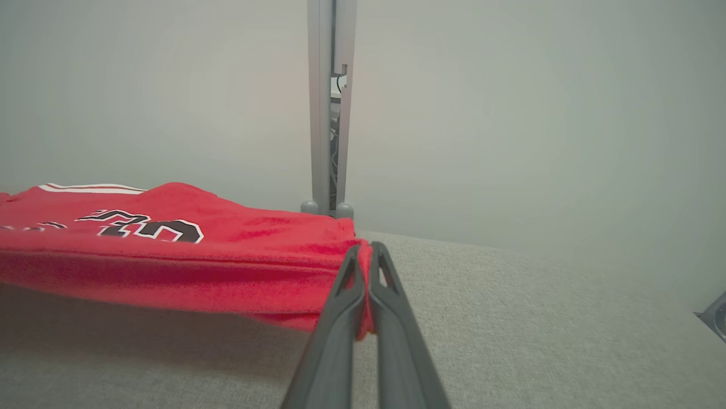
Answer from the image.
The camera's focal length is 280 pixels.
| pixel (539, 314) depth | 22 cm. |
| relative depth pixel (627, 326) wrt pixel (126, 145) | -33 cm. |
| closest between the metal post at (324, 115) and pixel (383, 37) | Pixel (383, 37). |
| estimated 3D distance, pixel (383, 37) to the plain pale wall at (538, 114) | 27 cm. |
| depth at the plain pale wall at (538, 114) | 44 cm. |
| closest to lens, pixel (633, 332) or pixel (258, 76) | Pixel (633, 332). |
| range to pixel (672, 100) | 40 cm. |
